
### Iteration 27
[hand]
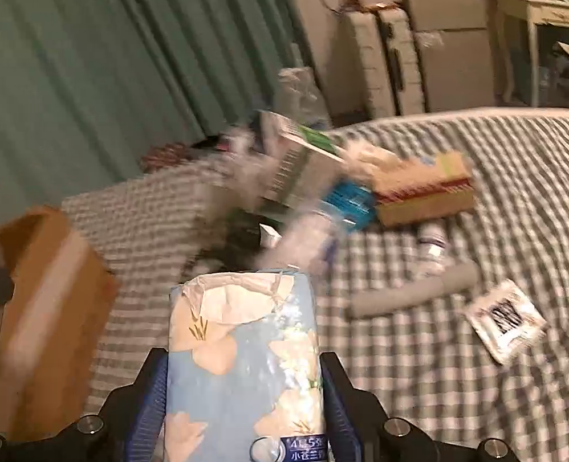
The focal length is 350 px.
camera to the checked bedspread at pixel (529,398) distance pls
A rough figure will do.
192mm

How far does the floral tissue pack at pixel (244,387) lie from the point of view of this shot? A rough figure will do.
91mm


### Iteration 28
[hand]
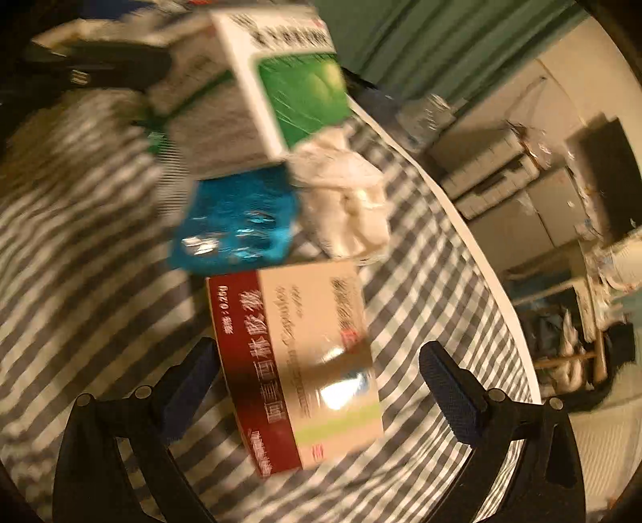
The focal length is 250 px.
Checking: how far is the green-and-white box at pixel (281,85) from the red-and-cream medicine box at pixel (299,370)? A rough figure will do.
126mm

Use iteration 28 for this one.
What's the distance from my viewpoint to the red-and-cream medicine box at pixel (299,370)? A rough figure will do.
102mm

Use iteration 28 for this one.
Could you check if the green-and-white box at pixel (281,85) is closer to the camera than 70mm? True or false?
false

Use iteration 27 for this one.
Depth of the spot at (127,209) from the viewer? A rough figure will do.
537mm

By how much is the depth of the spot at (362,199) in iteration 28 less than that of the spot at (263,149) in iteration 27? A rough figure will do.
204mm

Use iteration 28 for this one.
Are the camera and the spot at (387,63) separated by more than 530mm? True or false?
true

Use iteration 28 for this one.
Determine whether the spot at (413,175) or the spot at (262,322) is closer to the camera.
the spot at (262,322)

